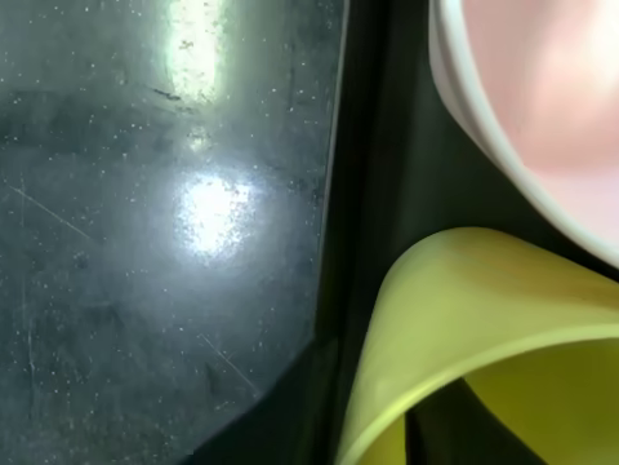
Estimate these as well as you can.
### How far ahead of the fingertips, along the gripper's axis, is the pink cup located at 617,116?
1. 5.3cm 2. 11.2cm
1.

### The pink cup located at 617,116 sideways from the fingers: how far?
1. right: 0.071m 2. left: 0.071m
1.

